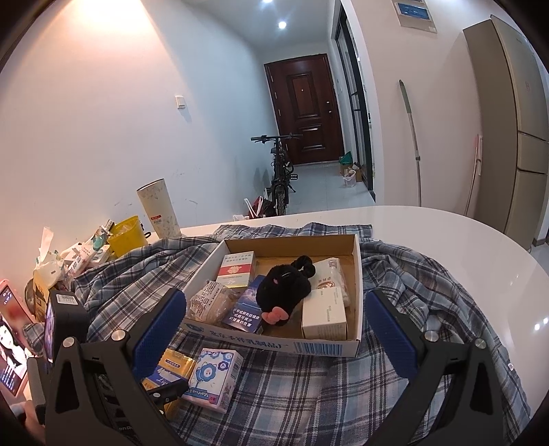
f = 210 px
- Say the depth of the spot at (324, 162). (in feet) Tell me briefly.
- Along the camera's viewing axis, the spot at (324, 162) is 13 feet out.
- Can you tell if the spot at (251, 145) is closer to the camera than the spot at (319, 322)? Yes or no?
- no
- How far into the scene is the spot at (284, 162), counting from the camera? (in feet) Tell me briefly.
- Measured from the camera, the spot at (284, 162) is 8 feet away.
- From where the camera sits, does the spot at (430, 168) lie nearer than the spot at (258, 152)? Yes or no?
- yes
- Q: distance between the spot at (251, 145) and the spot at (319, 322)? (in feet) Tell me briefly.
- The straight-line distance between the spot at (251, 145) and the spot at (319, 322) is 8 feet.
